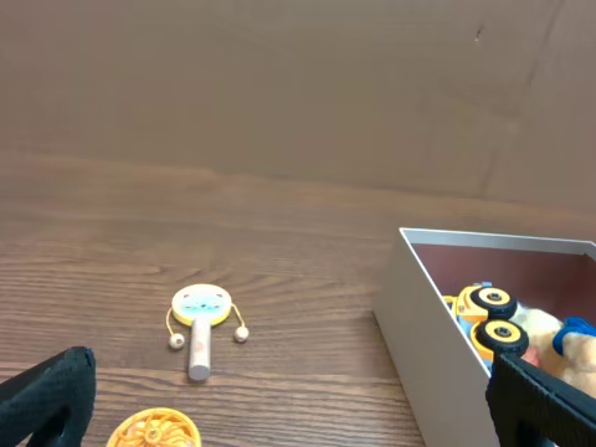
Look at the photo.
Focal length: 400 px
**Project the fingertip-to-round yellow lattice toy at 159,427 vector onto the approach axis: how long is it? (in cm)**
8.3 centimeters

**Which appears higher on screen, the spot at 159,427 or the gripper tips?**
the gripper tips

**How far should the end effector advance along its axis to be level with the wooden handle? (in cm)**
17.4 centimeters

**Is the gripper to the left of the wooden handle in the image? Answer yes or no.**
no

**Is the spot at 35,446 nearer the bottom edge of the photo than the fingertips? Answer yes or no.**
yes

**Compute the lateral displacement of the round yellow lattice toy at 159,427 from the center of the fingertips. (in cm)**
left 7.7 centimeters

